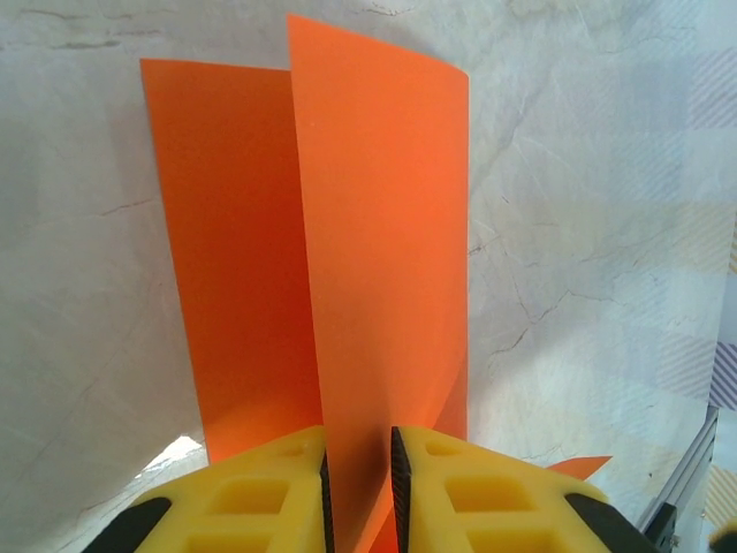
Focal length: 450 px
Query: Distance of the spot at [577, 248] from the lens, in cm? Use a full sentence.
Result: The distance between the lens and the spot at [577, 248] is 21.8 cm.
Query: Can you measure the spot at [547, 32] to the spot at [314, 520], in cm? Use a full sentence.
Result: The distance of the spot at [547, 32] from the spot at [314, 520] is about 18.5 cm.
Query: So how far away from us is the spot at [288, 152] in this picture, in cm? Use a full sentence.
Result: The spot at [288, 152] has a depth from the camera of 10.3 cm.
Query: In this picture, how far from the camera is the spot at [433, 293], in cm? Use a full sentence.
Result: The range from the camera to the spot at [433, 293] is 14.8 cm.
Query: Camera distance of the spot at [502, 108], in cm? Use a full sentence.
Result: The spot at [502, 108] sits 15.9 cm from the camera.
Query: Is the camera more than 40 cm away from the spot at [612, 22]? Write 1 for yes and 0 for no.
Result: 0
Query: the spot at [547, 32] further from lens than the spot at [314, 520]
Write 1 for yes and 0 for no.
Result: 1
Query: Give an estimate of the distance between the spot at [288, 152] and the spot at [612, 22]. Answer in cm. Use a full sentence.
Result: From the spot at [288, 152] to the spot at [612, 22] it is 19.3 cm.
